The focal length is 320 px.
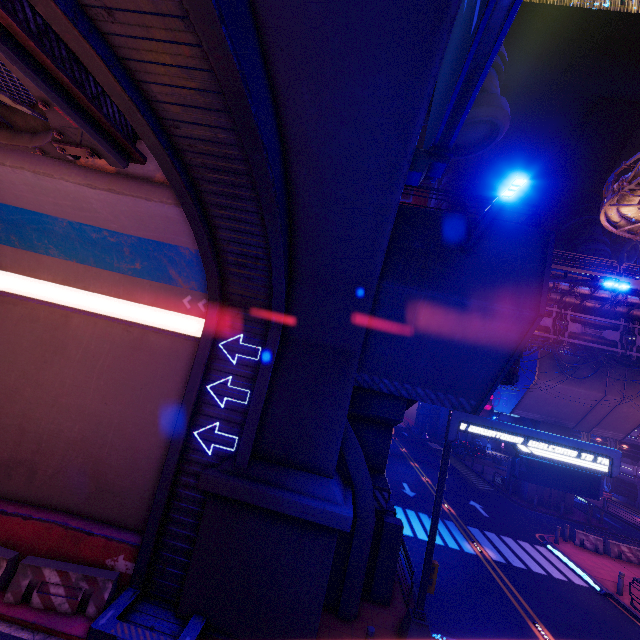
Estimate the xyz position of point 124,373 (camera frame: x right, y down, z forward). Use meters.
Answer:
(-6.69, 1.83, 10.95)

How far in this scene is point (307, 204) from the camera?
7.72 meters

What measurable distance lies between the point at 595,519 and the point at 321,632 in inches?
1288

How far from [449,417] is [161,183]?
11.3 metres

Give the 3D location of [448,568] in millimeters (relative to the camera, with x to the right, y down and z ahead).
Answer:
(6092, 11782, 15172)

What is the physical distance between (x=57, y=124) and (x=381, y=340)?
9879 millimetres

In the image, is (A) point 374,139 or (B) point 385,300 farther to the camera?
(B) point 385,300

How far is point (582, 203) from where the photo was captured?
60688 millimetres

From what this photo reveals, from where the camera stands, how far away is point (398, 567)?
1391 cm

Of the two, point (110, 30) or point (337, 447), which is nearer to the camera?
point (110, 30)

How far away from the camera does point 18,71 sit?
4.56m

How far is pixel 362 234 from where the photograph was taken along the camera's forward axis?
26.4 ft

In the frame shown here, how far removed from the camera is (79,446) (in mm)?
10609

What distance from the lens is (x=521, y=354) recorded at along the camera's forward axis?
39.4 feet

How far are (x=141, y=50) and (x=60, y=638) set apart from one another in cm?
1265

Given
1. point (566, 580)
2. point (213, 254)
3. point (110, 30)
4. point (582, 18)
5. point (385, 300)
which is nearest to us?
point (110, 30)

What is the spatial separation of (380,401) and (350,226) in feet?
25.4

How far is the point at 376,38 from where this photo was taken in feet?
13.7

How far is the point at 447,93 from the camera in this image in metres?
5.99

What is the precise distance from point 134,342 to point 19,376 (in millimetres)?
3854

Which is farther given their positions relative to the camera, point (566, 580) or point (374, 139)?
point (566, 580)

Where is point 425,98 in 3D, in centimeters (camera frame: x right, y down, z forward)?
(160, -336, 485)

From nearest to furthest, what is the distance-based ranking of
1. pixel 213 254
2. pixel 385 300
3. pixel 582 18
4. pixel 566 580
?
pixel 213 254 → pixel 385 300 → pixel 566 580 → pixel 582 18
